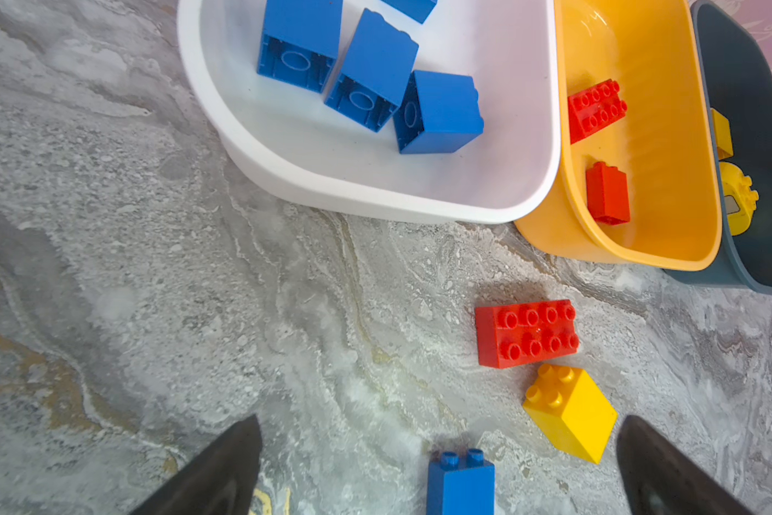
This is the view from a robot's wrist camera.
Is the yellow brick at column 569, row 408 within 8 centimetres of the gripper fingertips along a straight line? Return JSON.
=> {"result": false}
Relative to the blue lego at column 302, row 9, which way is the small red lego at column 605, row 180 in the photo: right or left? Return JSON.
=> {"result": "right"}
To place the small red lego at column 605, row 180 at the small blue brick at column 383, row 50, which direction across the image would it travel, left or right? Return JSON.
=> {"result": "left"}
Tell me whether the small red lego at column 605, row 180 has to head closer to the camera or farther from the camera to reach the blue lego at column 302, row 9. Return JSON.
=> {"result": "closer"}
